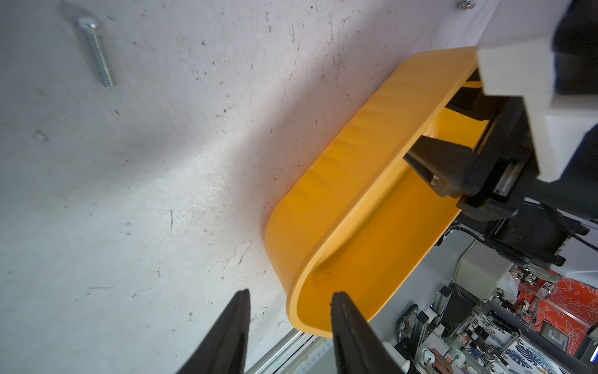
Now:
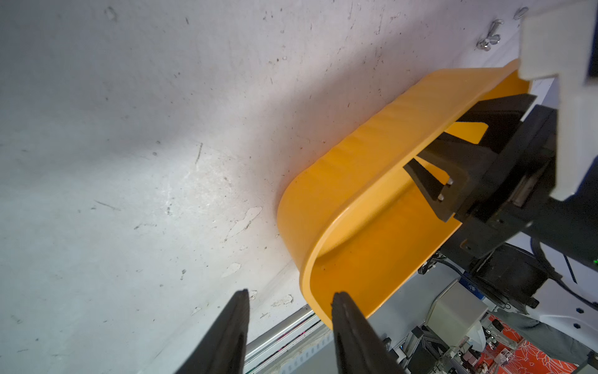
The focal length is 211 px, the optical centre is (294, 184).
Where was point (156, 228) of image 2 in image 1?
[152, 290]
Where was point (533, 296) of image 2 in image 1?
[558, 254]
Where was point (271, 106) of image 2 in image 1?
[231, 154]
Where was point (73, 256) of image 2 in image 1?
[86, 333]
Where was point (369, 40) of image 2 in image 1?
[323, 52]
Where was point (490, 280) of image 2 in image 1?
[509, 242]
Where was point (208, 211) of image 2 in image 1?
[197, 261]
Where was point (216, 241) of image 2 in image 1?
[214, 282]
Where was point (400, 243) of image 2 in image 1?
[401, 234]
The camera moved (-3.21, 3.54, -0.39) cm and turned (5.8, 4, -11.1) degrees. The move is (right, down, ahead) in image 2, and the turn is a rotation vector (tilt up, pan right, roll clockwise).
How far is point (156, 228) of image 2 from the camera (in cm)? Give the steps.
In image 1: (152, 290)
Lens distortion: small, but non-square pixels can throw off triangulation
Estimated depth ≈ 13.6 cm
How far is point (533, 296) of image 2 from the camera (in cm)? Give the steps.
In image 1: (558, 254)
Lens distortion: small, but non-square pixels can throw off triangulation
Estimated depth ≈ 29.3 cm
